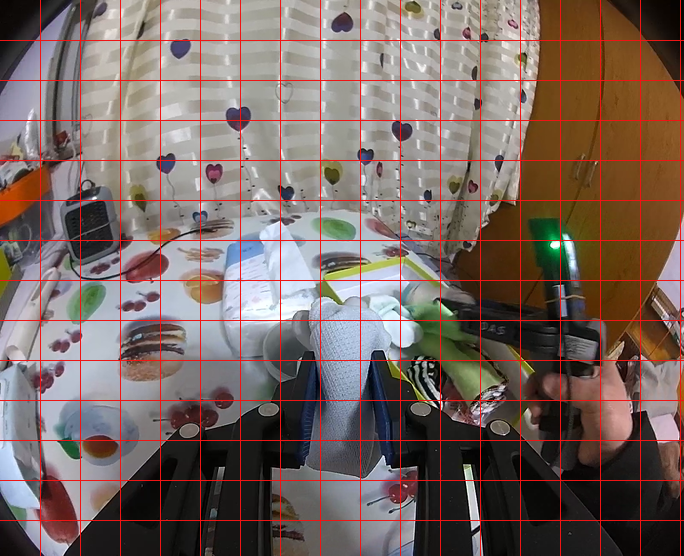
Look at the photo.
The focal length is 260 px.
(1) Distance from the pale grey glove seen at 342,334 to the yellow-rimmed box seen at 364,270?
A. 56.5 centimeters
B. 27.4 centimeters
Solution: B
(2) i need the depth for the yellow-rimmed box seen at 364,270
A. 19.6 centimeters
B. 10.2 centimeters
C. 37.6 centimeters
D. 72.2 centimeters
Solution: C
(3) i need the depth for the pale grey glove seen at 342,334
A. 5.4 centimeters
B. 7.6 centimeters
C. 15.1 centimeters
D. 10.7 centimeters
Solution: D
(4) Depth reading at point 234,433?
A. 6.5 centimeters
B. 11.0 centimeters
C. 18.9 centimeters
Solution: A
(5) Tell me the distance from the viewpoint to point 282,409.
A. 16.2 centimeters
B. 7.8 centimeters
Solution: B
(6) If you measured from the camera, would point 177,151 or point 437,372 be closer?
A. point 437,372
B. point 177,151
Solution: A
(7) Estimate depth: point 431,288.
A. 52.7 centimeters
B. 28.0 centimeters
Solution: B
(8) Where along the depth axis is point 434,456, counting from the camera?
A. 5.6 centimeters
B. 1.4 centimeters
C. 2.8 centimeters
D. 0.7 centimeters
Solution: A
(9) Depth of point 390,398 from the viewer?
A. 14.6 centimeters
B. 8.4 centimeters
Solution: B
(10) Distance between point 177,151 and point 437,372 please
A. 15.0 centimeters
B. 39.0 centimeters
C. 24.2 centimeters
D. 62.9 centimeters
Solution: D
